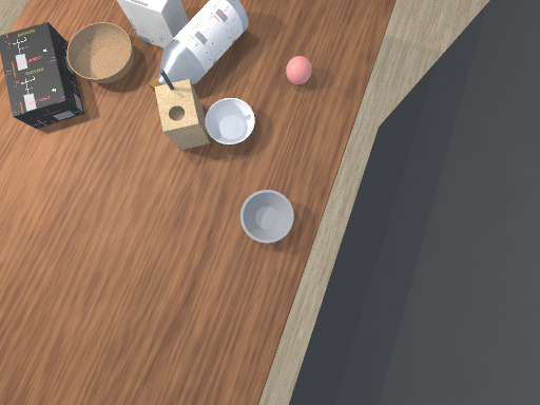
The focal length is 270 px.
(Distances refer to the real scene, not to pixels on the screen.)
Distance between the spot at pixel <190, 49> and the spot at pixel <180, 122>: 0.126 m
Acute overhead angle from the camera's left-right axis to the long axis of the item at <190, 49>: 52 degrees
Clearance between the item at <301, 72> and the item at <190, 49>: 0.098 m
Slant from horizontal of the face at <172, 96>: 0 degrees
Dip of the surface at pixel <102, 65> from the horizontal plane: 0 degrees
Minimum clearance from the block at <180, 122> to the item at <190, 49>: 0.007 m
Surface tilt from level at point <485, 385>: 90 degrees
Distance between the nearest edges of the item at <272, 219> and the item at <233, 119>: 0.086 m
